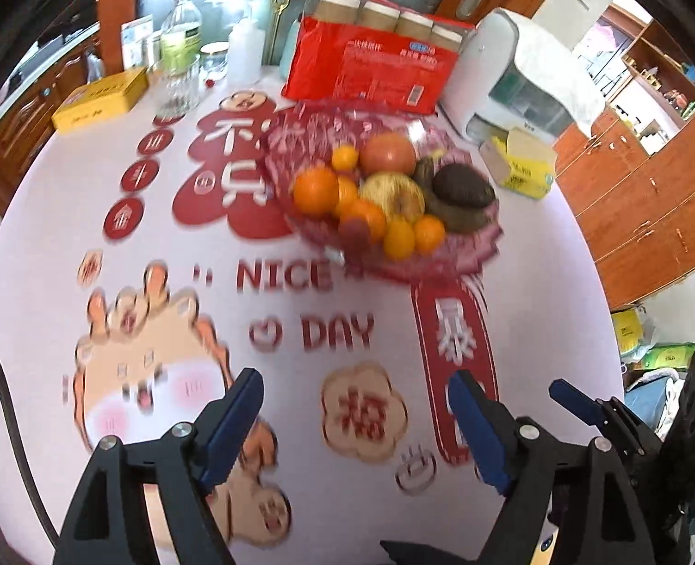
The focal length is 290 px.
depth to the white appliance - 334 millimeters
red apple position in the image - (387,152)
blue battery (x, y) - not in the image
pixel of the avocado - (461,186)
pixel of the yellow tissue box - (521,168)
